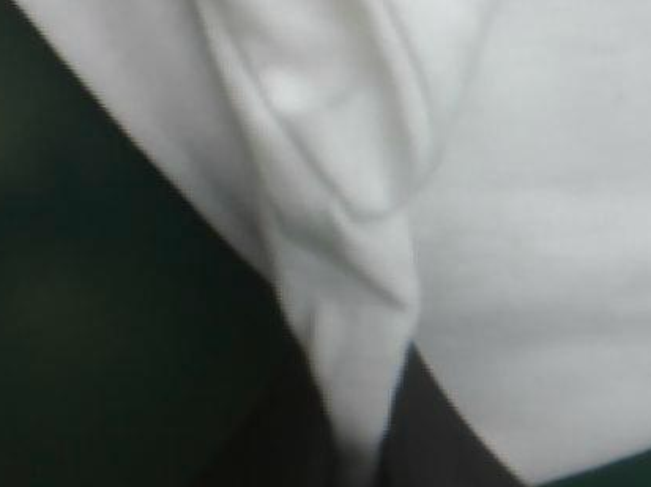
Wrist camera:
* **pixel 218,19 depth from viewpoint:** 10 cm
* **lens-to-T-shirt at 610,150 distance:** 11 cm
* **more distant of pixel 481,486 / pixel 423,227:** pixel 423,227
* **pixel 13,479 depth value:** 13 cm
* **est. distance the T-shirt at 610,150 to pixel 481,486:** 6 cm
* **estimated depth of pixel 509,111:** 11 cm
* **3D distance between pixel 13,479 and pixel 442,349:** 7 cm
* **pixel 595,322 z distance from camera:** 12 cm
